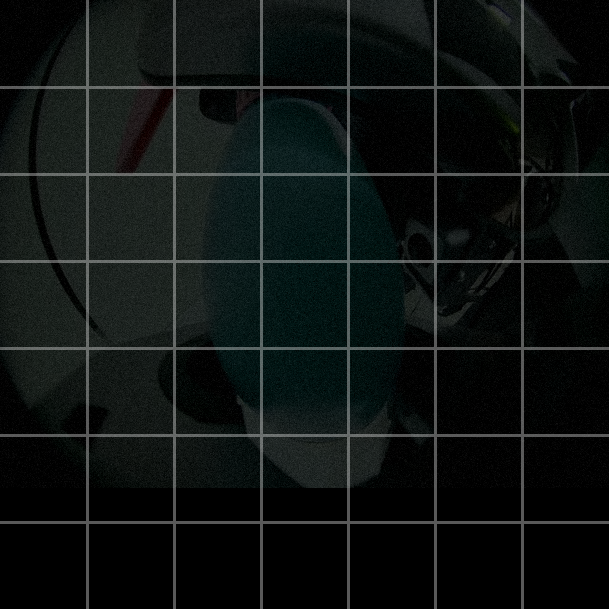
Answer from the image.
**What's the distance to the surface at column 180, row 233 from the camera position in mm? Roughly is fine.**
Roughly 802mm

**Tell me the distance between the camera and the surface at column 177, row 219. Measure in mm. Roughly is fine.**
Roughly 765mm

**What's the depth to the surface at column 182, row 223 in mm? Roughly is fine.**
Roughly 805mm

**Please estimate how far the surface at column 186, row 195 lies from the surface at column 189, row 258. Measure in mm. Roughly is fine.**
Roughly 459mm

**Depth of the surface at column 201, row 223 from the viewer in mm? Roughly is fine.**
Roughly 961mm

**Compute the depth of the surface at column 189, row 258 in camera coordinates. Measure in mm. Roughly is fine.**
Roughly 902mm

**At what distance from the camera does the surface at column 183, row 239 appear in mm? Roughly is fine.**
Roughly 828mm

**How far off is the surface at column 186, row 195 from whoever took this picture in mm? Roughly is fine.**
Roughly 796mm

